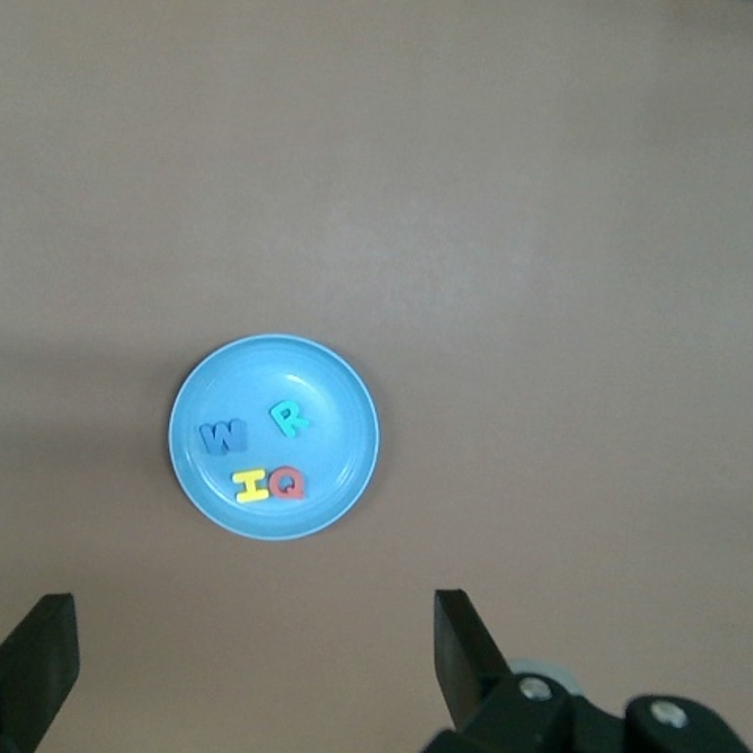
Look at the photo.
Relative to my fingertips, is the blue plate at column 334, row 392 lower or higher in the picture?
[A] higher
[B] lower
A
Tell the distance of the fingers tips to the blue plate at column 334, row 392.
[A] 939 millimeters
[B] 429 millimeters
B
